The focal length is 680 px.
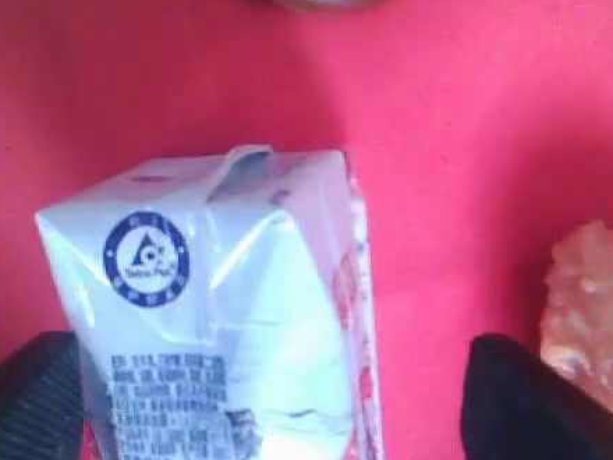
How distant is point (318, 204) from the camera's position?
11.1 centimetres

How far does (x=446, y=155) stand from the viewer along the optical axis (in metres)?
0.144

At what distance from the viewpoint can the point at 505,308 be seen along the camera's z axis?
15.4 centimetres

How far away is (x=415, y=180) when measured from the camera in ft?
0.476

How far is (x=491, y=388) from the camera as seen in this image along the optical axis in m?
0.110

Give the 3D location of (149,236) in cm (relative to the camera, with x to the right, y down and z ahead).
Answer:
(-2.3, 0.1, 9.8)

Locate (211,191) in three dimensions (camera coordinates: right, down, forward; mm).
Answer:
(-15, -6, 104)

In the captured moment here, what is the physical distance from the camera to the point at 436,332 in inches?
6.10

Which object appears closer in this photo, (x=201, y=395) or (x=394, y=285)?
(x=201, y=395)

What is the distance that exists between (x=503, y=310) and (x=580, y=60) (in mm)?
54

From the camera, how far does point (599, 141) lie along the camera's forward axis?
0.470 feet

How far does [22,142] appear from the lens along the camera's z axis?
139mm

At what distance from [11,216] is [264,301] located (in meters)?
0.072

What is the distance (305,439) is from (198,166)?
52 mm

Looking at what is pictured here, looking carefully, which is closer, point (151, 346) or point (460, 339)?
point (151, 346)

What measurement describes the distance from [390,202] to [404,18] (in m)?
0.038

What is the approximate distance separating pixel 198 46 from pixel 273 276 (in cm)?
5.8

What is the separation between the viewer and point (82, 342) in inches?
4.19

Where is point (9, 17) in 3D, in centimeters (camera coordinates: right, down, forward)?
(-5.9, -4.2, 13.2)

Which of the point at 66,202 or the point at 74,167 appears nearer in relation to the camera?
the point at 66,202

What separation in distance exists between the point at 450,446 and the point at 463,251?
0.047m
